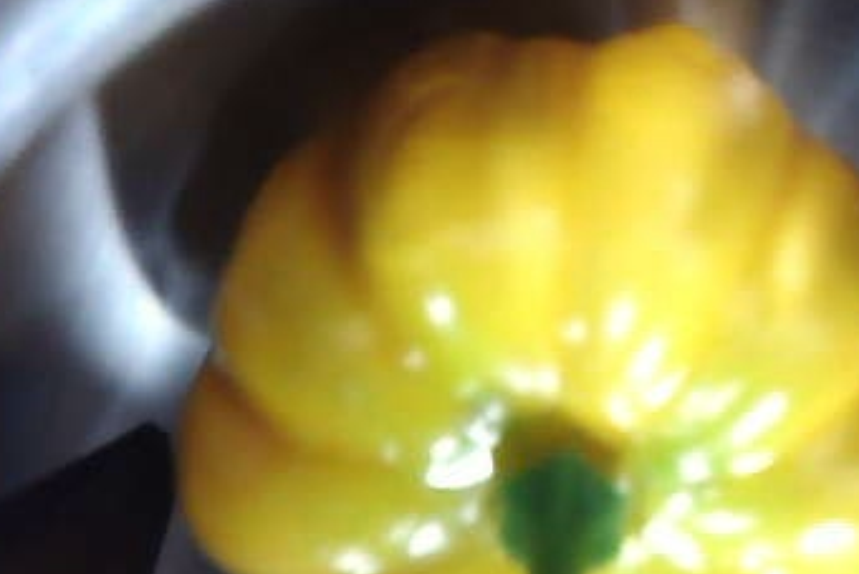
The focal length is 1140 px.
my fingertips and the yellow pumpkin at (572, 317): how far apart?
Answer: Measured from the fingertips, the yellow pumpkin at (572, 317) is 37 mm away.
